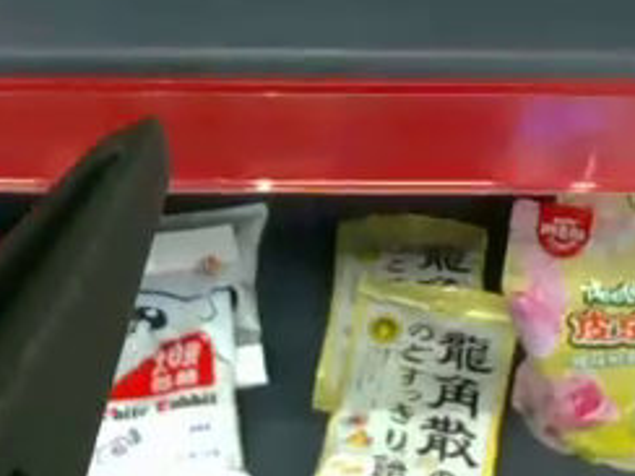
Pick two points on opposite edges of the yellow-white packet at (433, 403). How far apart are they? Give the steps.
True size ≈ 12.2 cm
Endpoints: (346, 387), (500, 416)
Size in pixels = √((500 − 346)² + (416 − 387)²) = 157 px
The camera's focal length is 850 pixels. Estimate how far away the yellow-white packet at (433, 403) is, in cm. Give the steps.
Distance from the camera = focal length × true size ÷ size in pixels = 850 × 12.2 ÷ 157 = 66.1 cm
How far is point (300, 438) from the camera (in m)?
0.658
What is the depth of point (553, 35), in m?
0.304
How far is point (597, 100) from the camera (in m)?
0.292
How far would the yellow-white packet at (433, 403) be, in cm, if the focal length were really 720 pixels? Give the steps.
Distance from the camera = focal length × true size ÷ size in pixels = 720 × 12.2 ÷ 157 = 55.9 cm
